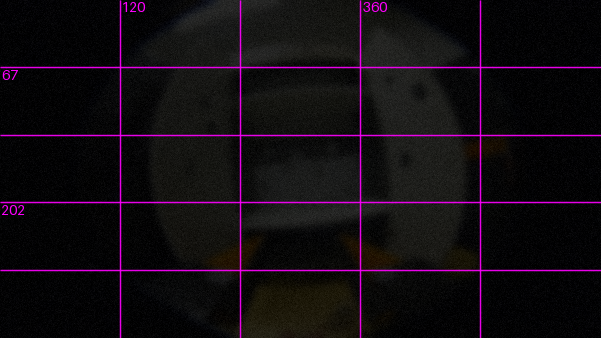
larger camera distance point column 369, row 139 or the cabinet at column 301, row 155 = The cabinet at column 301, row 155
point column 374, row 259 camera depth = 8.5 centimetres
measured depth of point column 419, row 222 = 24.5 centimetres
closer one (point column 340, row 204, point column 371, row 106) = Point column 371, row 106
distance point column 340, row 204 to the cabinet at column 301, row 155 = 29.2 centimetres
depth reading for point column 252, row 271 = 8.4 centimetres
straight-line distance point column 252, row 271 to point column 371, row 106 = 56.3 centimetres
